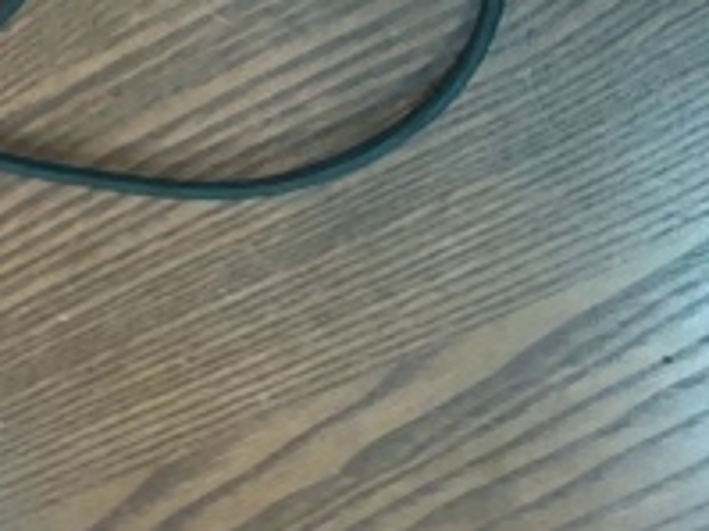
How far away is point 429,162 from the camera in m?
0.234

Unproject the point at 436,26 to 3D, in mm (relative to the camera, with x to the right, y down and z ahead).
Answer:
(16, -46, 217)

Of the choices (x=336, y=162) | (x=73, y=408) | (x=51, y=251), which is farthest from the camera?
(x=73, y=408)

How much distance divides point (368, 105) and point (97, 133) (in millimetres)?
61

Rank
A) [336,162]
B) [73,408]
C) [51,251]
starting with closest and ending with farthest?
[336,162], [51,251], [73,408]

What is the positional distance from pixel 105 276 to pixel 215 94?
0.188 feet

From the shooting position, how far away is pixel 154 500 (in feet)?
1.007

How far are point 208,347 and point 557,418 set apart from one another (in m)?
0.082

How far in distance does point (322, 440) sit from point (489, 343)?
52 millimetres

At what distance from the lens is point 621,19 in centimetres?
20.8

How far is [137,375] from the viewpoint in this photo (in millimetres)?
285

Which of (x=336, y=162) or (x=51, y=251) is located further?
(x=51, y=251)

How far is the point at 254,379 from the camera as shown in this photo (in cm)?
27.7

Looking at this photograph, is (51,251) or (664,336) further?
(51,251)

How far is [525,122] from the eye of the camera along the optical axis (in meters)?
0.224

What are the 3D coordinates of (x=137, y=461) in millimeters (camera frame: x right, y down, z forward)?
(-54, 48, 301)

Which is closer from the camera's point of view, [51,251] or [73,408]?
[51,251]

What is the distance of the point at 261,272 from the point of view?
259 millimetres

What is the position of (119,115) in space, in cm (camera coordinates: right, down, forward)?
(-4.9, -3.2, 24.5)

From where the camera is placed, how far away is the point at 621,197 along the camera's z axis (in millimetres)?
228

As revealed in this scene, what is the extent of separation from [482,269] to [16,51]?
108 millimetres

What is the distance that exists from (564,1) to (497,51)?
16 mm

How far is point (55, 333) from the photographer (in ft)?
0.931
